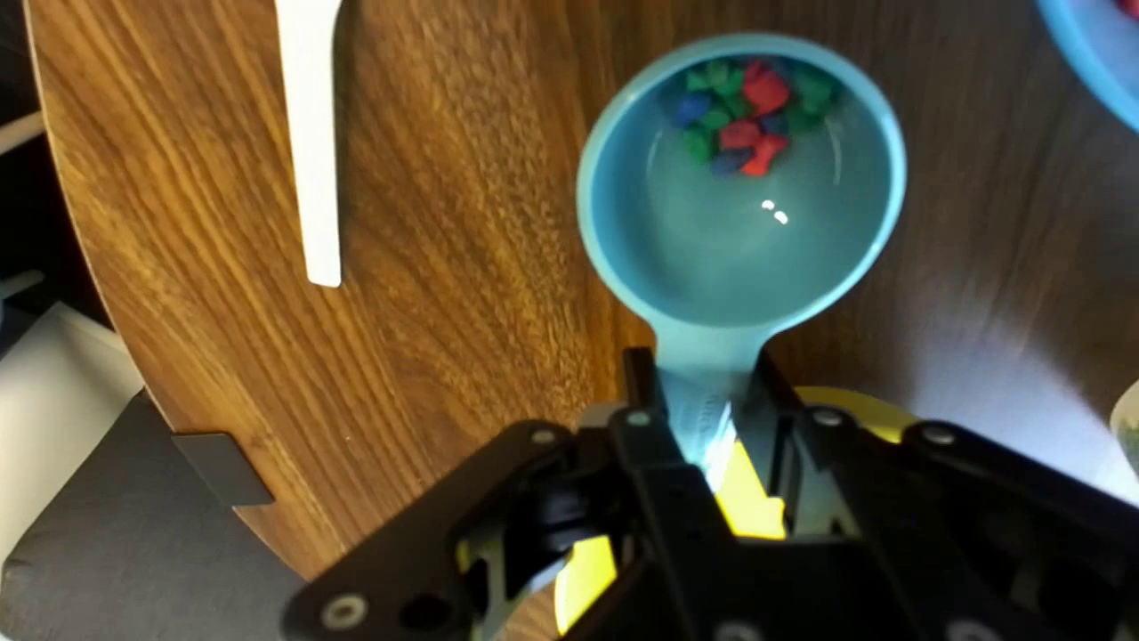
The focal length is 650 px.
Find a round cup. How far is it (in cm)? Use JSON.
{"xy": [725, 252], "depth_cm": 16.3}
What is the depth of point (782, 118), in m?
0.150
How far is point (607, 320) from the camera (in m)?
0.234
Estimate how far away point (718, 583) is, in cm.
7.6
